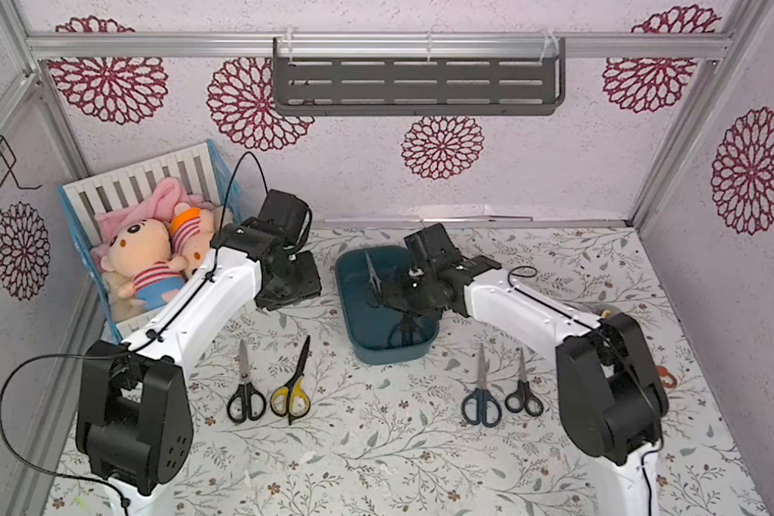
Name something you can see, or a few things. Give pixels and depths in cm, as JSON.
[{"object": "blue handled scissors", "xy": [479, 406], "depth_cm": 96.2}, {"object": "yellow black handled scissors", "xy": [292, 400], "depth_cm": 96.7}, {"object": "large black scissors", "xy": [247, 402], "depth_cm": 96.8}, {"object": "pink plush doll", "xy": [133, 243], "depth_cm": 98.5}, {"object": "orange hat plush doll", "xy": [192, 229], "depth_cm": 104.2}, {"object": "white blue slatted basket", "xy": [141, 228], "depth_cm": 99.5}]
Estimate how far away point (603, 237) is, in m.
1.230
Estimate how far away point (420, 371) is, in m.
1.013
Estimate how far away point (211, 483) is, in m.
0.880
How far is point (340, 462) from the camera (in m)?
0.906
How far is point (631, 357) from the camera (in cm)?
57.4
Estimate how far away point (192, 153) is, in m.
1.091
